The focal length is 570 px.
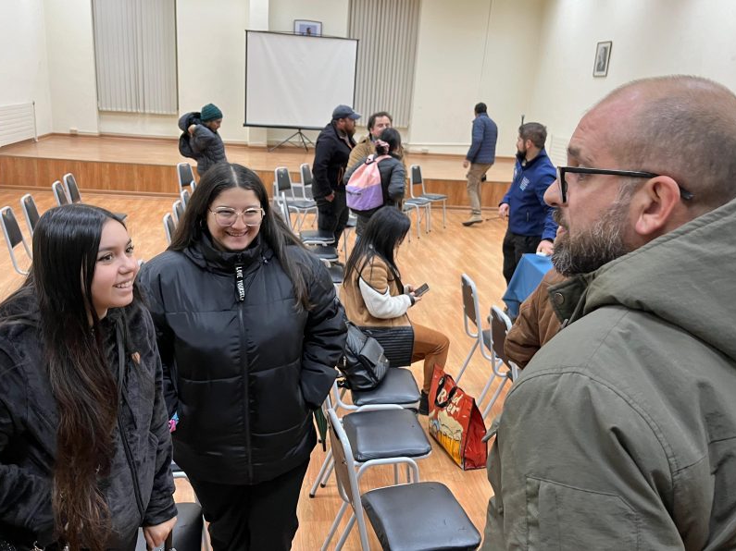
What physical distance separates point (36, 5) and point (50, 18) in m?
0.44

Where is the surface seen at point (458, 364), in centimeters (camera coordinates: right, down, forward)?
(64, 64, 404)

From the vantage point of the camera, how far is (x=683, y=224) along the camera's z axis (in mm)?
743

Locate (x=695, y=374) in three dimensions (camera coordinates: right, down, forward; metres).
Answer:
(0.36, 0.11, 0.62)

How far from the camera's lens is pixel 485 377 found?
12.9 feet

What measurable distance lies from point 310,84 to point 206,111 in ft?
17.7

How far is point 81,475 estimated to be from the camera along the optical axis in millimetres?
1230

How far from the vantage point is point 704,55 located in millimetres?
6652

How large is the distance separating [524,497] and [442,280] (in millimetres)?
5278

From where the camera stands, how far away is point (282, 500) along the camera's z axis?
1.83 metres

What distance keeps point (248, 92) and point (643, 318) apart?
10.7 metres

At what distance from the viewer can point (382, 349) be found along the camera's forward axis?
9.24 feet

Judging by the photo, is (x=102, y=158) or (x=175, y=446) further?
(x=102, y=158)

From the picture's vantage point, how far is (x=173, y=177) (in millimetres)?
8648

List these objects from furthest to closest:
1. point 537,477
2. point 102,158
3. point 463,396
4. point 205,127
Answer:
point 102,158
point 205,127
point 463,396
point 537,477

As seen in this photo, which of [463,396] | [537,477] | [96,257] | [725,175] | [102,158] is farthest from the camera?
[102,158]

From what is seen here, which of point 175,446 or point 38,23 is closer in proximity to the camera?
point 175,446

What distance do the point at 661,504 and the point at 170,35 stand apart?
11885 mm

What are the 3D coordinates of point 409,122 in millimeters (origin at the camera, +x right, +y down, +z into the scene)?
(849, -3134, 11611)

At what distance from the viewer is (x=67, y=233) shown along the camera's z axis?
4.06 ft

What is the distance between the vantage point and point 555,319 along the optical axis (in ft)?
5.84

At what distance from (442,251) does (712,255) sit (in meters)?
6.33
